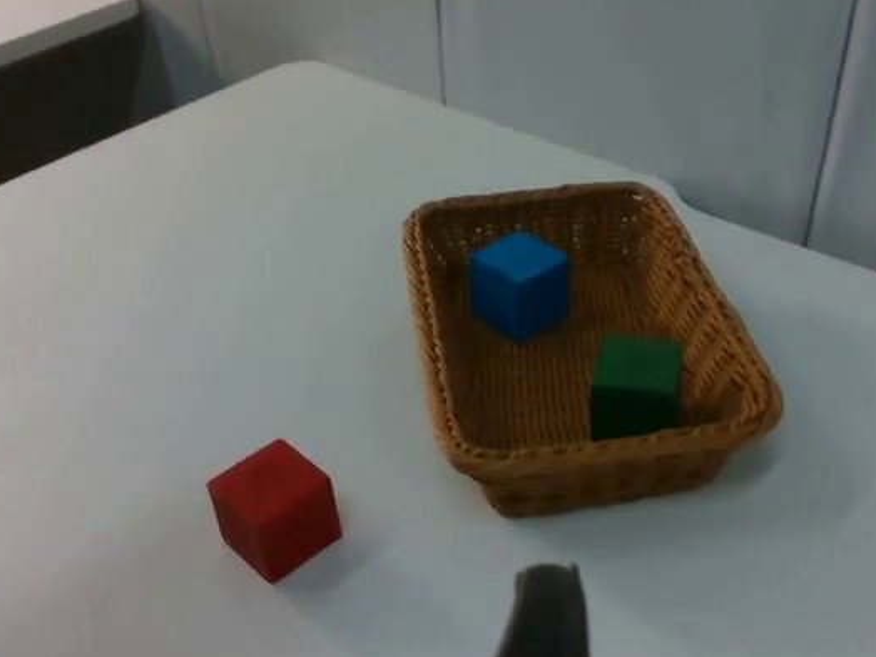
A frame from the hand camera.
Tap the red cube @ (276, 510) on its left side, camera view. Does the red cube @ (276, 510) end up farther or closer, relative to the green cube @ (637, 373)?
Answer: closer
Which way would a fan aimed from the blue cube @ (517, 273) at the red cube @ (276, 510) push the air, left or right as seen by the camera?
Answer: left
